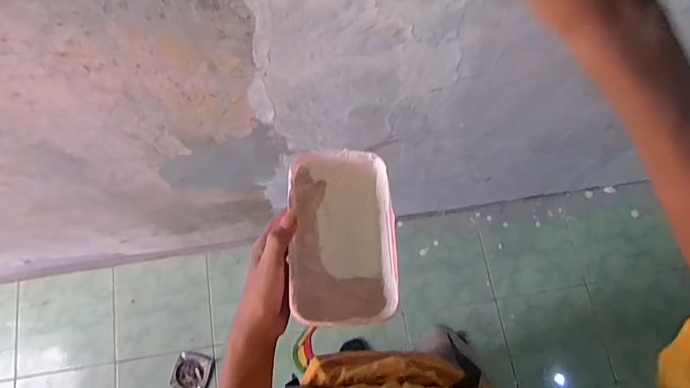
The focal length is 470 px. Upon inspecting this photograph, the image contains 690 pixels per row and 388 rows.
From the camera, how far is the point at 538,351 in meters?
1.404

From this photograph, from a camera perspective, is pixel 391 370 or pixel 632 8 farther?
pixel 391 370

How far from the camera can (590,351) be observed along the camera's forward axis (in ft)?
4.464

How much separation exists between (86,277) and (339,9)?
1.352m

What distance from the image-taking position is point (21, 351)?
1.411m

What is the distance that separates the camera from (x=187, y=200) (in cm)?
104.1

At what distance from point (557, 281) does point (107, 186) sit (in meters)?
1.321

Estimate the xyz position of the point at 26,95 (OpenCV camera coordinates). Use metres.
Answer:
(-0.403, -0.125, 0.590)

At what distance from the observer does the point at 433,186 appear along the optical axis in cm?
127.7

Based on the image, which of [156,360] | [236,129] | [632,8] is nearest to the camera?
[632,8]

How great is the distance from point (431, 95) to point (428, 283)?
33.89 inches

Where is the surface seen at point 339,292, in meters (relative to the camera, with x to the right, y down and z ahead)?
(-0.006, 0.110, 0.521)

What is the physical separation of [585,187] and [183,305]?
4.397 feet

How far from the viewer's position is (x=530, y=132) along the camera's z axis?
102.6 cm

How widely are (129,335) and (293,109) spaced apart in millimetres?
1044

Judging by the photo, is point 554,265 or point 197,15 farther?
point 554,265

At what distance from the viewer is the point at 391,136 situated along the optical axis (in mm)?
888

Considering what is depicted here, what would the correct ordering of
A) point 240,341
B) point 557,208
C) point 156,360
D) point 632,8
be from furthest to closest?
point 557,208, point 156,360, point 240,341, point 632,8

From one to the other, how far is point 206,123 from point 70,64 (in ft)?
0.707

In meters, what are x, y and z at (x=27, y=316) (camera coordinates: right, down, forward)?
(-0.986, 0.381, 1.450)

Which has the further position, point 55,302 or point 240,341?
point 55,302

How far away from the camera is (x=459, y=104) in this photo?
31.77 inches

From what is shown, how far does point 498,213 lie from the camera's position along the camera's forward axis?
5.070 feet
